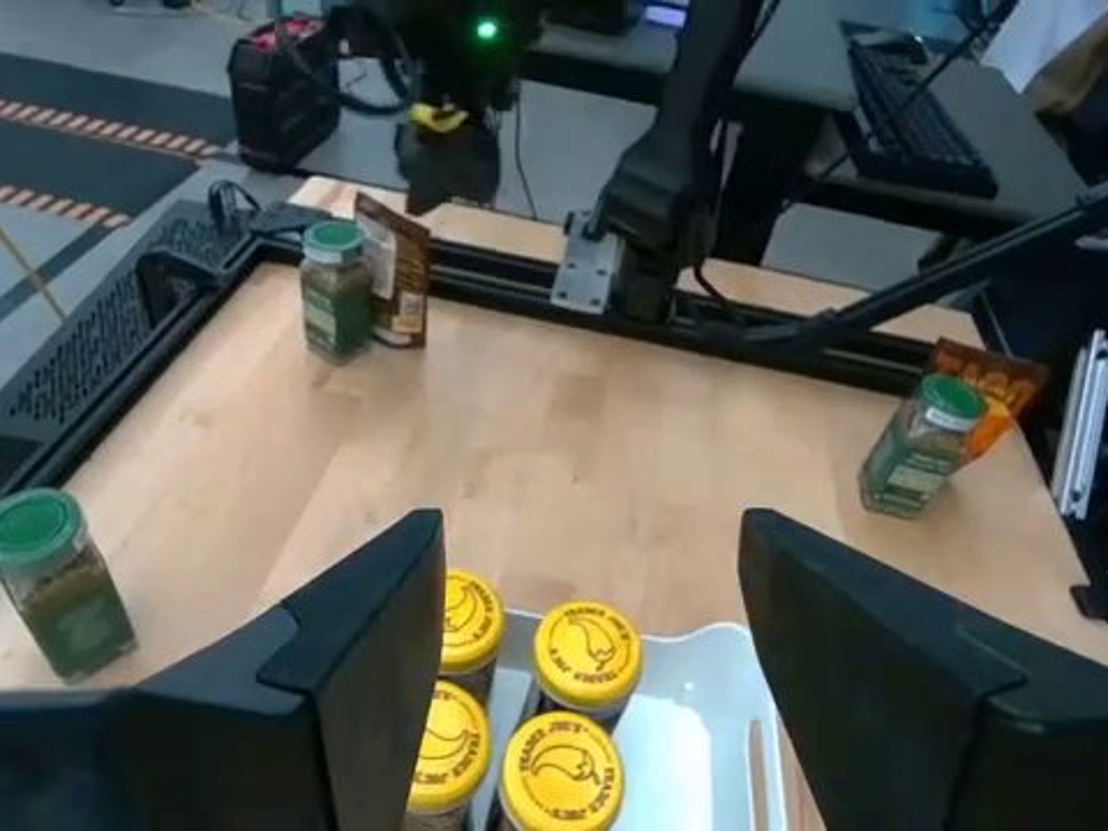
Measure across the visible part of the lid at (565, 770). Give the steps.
Physical size ≈ 4.7 cm
Opposite edges: (502, 770), (622, 770)
Size in pixels = 622 - 502 = 120 px
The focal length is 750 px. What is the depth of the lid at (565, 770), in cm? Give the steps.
Distance = focal length * physical size / size in pixels = 750 * 4.7 / 120 = 29.4 cm
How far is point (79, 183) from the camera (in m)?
2.339
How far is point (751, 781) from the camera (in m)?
0.356
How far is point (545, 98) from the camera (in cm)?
307.3
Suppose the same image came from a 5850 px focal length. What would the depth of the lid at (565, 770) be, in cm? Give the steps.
Distance = focal length * physical size / size in pixels = 5850 * 4.7 / 120 = 229.1 cm
